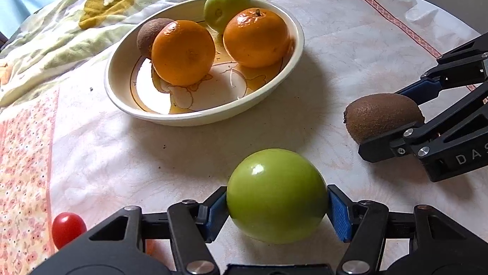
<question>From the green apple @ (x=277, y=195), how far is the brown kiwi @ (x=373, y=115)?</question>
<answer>roughly 4 inches</answer>
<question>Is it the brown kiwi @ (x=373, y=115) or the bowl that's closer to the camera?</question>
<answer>the brown kiwi</answer>
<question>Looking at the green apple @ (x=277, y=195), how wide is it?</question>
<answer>roughly 2 inches</answer>
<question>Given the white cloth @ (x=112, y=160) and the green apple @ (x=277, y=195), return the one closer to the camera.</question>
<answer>the green apple</answer>
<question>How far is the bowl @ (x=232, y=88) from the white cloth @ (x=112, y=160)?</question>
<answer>roughly 5 inches</answer>
